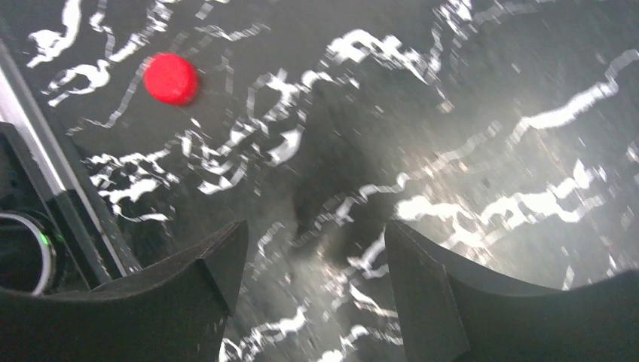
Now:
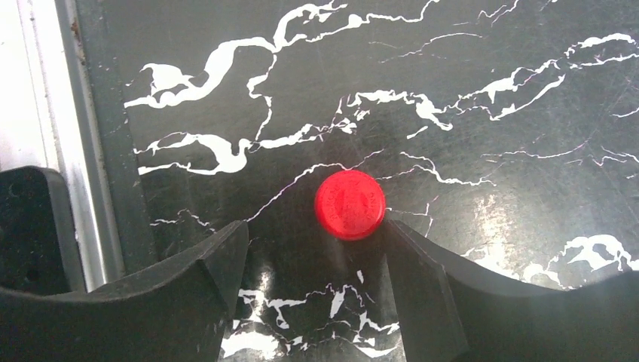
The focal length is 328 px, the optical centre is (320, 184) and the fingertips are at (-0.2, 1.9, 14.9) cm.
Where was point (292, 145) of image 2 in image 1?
[131, 53]
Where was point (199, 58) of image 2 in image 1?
[57, 17]
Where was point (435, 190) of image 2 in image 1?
[227, 45]
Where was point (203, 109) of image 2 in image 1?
[72, 50]
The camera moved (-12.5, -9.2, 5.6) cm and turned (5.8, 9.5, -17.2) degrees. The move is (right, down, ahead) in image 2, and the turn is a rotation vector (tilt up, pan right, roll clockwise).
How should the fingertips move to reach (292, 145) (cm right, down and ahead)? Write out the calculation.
Match in image 1: (131, 53)
Lens distortion: small
With the camera's turn undone = (131, 53) rotated by (-5.8, -9.5, 17.2) degrees = (110, 18)
Disparity in x = 110 - 292 = -182 px
Pixels from centre = 110 - 320 = -210 px
Depth = (focal length * move right - pixels from centre * move ahead) / disparity = (328 * (-12.5) - (-210) * 5.6) / (-182) = (-4100 - (-1176)) / (-182) = -2924 / (-182) = 16.1 cm
Right of the camera = (x - centre x) * depth / focal length = (292 - 320) * 16.1 / 328 = -1.4 cm
Down from the camera = (y - centre y) * depth / focal length = (145 - 184) * 16.1 / 328 = -1.9 cm
Offset = (right, down, depth) - fingertips = (-1.4, -1.9, 16.1) - (-0.2, 1.9, 14.9) = (-1.2, -3.8, 1.2) cm
Would closing now pinch that exact spot? no
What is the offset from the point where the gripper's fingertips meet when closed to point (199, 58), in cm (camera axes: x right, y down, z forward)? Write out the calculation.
Match in image 1: (57, 17)
Lens distortion: small
With the camera's turn undone = (57, 17) rotated by (-5.8, -9.5, 17.2) degrees = (41, -47)
Disparity in x = 41 - 199 = -158 px
Pixels from centre = 41 - 320 = -279 px
Depth = (focal length * move right - pixels from centre * move ahead) / disparity = (328 * (-12.5) - (-279) * 5.6) / (-158) = (-4100 - (-1562.4)) / (-158) = -2537.6 / (-158) = 16.1 cm
Right of the camera = (x - centre x) * depth / focal length = (199 - 320) * 16.1 / 328 = -5.9 cm
Down from the camera = (y - centre y) * depth / focal length = (58 - 184) * 16.1 / 328 = -6.2 cm
Offset = (right, down, depth) - fingertips = (-5.9, -6.2, 16.1) - (-0.2, 1.9, 14.9) = (-5.7, -8.1, 1.2) cm
Would closing now pinch that exact spot? no
